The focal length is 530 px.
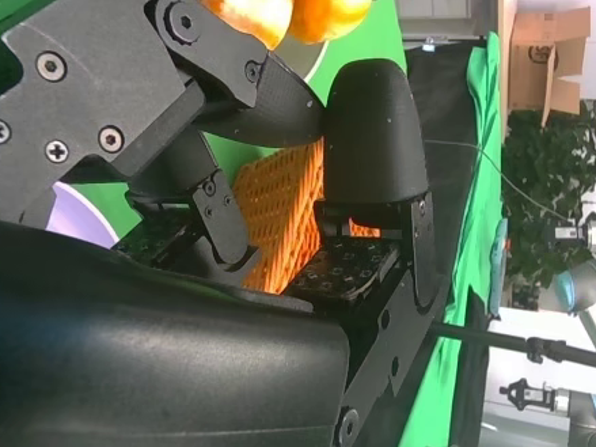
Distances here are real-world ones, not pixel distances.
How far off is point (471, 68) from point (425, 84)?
117mm

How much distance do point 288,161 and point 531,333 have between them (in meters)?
1.768

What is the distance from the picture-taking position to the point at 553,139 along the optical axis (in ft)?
14.013

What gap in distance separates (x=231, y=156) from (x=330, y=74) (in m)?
0.210

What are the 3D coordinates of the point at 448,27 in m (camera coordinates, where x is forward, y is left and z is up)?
(2.192, -0.649, 0.844)

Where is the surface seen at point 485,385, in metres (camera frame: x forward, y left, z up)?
(1.356, -0.494, -0.427)

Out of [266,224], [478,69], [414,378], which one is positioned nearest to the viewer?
[266,224]

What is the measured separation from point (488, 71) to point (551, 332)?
109.1 centimetres

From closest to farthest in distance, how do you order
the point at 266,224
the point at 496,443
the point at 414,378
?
the point at 266,224
the point at 414,378
the point at 496,443

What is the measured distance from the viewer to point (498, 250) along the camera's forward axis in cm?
167.6

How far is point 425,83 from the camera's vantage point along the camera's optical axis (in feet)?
4.122

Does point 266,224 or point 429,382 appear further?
point 429,382

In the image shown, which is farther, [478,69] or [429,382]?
[478,69]

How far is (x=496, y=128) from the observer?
1.313 m

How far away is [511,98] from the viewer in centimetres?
238.3

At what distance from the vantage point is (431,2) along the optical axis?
83.97 inches

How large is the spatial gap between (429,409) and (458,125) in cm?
62.3

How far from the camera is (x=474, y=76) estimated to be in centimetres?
122.0

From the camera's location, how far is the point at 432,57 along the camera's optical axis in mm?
1292

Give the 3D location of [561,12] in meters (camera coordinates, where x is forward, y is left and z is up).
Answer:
(2.210, -1.175, 0.943)

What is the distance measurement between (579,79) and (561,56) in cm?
25.8

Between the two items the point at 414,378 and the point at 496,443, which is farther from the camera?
the point at 496,443

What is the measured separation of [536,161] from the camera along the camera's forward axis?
430.3 cm
